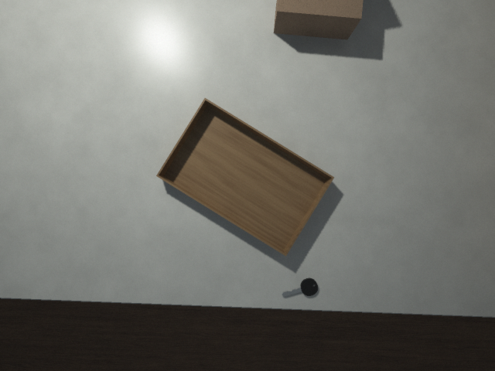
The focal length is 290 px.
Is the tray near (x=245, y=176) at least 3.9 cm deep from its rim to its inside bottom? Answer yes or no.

No.

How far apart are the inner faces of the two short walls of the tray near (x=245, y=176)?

21.1 cm.

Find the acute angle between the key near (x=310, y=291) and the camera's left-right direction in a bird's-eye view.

25°.

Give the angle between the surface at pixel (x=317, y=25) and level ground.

90°.

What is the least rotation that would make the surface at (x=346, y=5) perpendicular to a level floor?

90°.

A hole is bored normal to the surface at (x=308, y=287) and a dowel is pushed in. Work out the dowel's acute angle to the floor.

90°.

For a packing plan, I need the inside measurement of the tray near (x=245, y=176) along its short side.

12.6 cm.

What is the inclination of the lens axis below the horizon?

89°.

